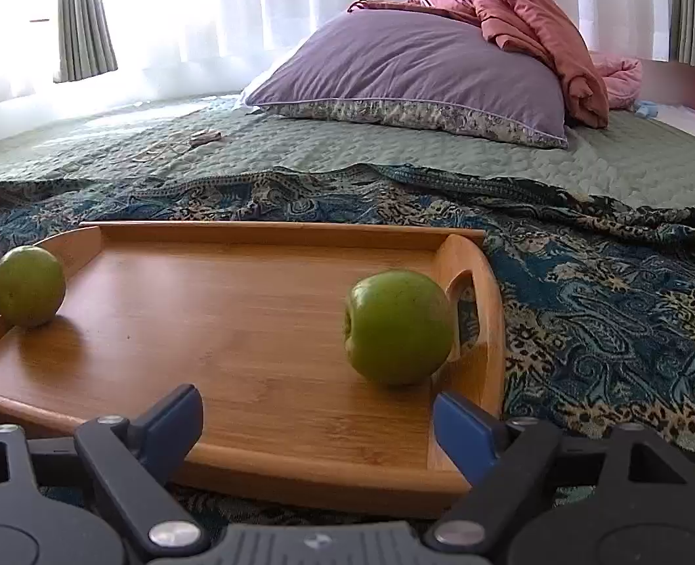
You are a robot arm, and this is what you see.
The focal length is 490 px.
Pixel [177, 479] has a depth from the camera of 195mm.
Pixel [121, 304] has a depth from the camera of 333mm.
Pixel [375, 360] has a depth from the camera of 232mm.
